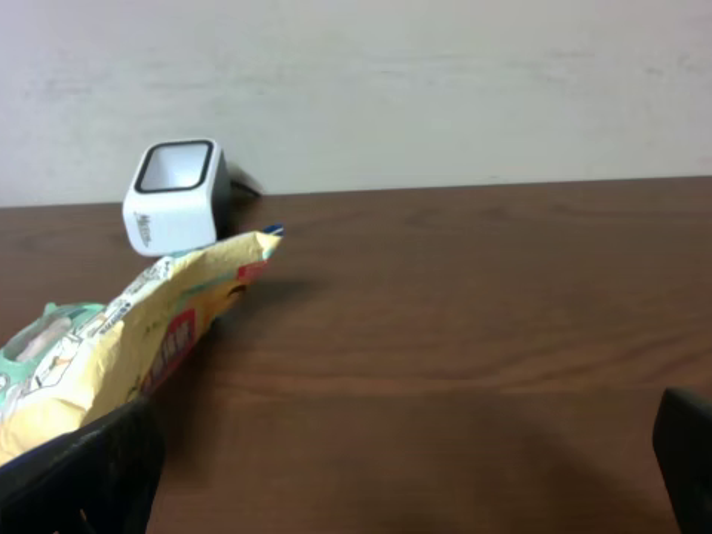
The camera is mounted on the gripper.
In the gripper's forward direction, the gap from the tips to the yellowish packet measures thirteen centimetres.
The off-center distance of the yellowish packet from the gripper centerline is fifteen centimetres left.
